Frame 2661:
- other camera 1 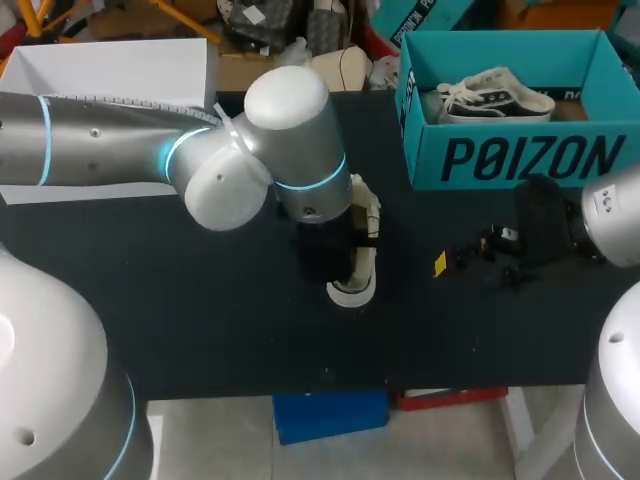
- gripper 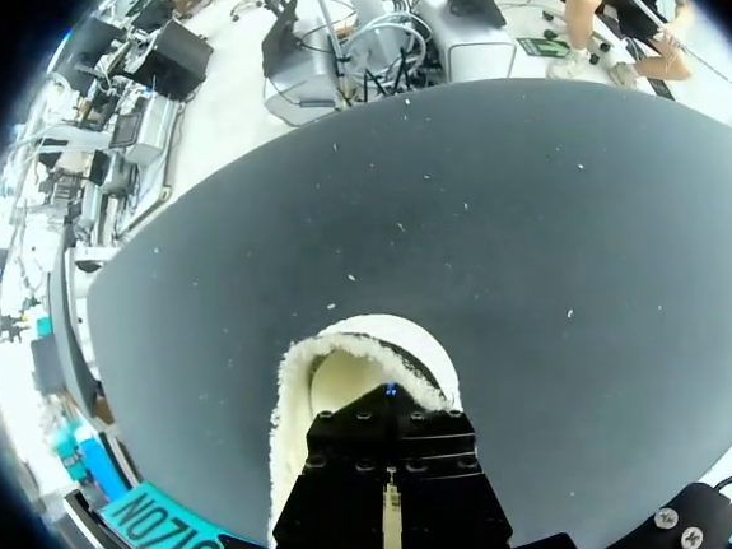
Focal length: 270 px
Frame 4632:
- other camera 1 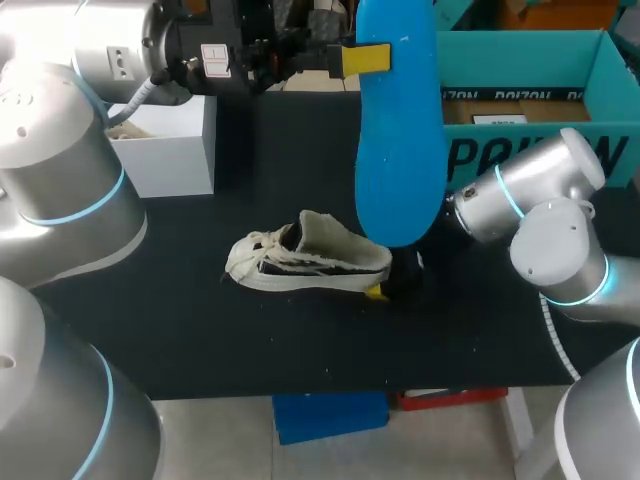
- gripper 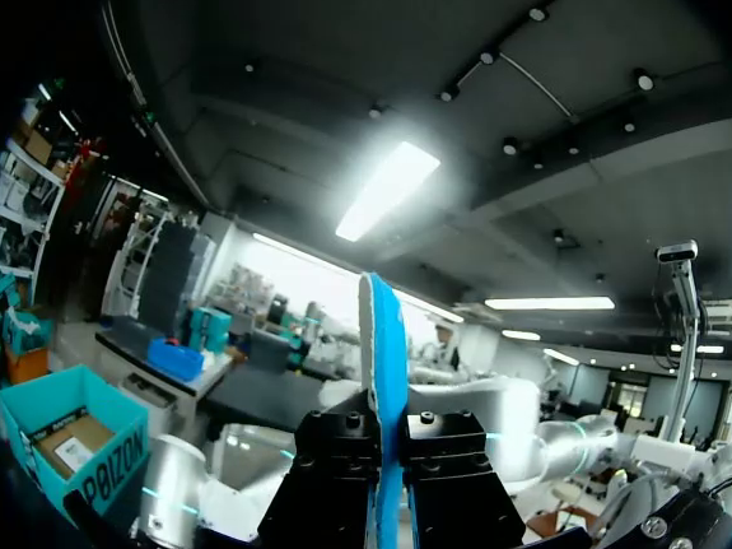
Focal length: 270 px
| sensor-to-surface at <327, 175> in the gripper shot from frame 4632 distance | 354.4 cm. |
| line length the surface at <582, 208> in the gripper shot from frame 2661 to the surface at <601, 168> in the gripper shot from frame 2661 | 3.1 cm. |
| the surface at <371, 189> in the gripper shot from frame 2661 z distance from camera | 12.9 cm. |
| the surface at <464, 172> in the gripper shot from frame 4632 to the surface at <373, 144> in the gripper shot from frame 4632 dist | 100.9 cm. |
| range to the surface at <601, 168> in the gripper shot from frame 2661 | 9.4 cm. |
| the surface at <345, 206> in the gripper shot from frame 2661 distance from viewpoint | 13.3 cm. |
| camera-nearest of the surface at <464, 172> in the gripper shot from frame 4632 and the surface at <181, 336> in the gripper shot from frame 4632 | The surface at <181, 336> in the gripper shot from frame 4632. |
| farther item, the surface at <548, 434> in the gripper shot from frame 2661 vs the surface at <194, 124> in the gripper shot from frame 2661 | The surface at <194, 124> in the gripper shot from frame 2661. |
